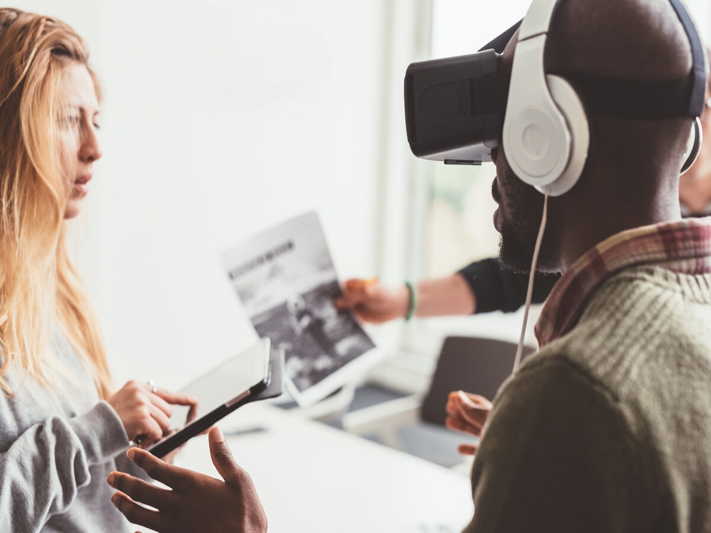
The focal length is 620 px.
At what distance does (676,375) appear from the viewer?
45cm

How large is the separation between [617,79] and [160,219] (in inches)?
81.4

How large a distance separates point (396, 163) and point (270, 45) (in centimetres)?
97

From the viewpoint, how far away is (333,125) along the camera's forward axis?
2992 mm

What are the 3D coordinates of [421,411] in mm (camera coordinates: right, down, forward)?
(236, 518, 2221)

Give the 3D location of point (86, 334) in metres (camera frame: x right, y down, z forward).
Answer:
(-0.46, 0.12, 1.06)

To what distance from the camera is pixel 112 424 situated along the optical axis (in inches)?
33.3

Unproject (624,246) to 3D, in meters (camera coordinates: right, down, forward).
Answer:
(0.22, -0.02, 0.50)

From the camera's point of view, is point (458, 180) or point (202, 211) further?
point (458, 180)

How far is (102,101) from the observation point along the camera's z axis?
1176mm

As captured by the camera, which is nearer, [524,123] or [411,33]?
[524,123]

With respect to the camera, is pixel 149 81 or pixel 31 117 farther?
pixel 149 81

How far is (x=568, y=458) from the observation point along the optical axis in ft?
1.43

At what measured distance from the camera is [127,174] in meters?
2.20

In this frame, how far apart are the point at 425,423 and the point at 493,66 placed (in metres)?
1.78

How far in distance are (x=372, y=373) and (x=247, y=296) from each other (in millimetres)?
2380

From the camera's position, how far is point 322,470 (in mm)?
1312

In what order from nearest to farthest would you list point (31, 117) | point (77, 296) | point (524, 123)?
1. point (524, 123)
2. point (31, 117)
3. point (77, 296)

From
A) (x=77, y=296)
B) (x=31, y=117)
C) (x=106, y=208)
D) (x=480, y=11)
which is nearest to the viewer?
(x=31, y=117)

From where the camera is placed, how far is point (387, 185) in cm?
329

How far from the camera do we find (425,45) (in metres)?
3.19

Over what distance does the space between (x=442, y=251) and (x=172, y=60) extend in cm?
166

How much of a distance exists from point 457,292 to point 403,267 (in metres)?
2.00
